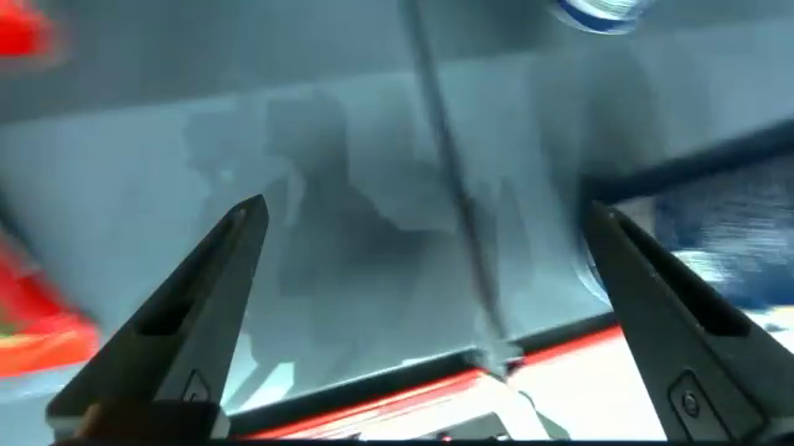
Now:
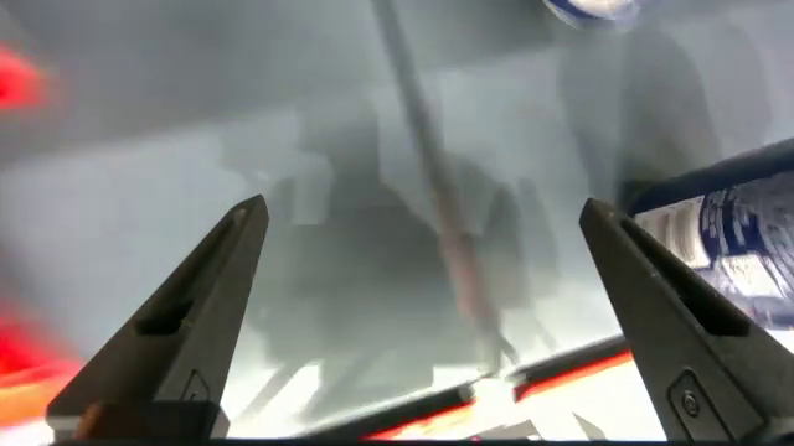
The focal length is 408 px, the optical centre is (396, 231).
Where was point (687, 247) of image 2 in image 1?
hidden
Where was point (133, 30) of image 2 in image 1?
out of view
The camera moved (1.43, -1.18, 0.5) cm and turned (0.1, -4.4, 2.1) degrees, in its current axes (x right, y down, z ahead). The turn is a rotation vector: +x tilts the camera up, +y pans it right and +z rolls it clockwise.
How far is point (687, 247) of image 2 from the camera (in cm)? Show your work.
Same point in image 1: hidden, so can't triangulate
Depth by eye ≈ 15.1 cm
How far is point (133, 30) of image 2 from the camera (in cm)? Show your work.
Same point in image 1: out of view, so can't triangulate
Depth by eye ≈ 18.8 cm
